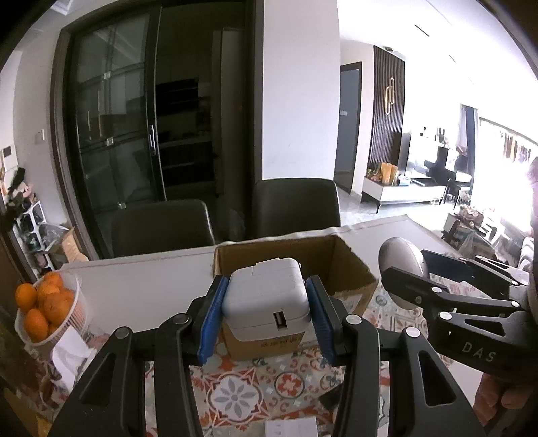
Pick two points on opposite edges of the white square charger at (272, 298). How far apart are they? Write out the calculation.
Physical size ≈ 4.3 cm
Edge pixels: (221, 309), (306, 291)
Size in the image = √((306 − 221)² + (309 − 291)²) = 87 px
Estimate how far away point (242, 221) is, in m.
1.792
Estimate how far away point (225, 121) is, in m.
1.356
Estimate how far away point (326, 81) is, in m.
1.176
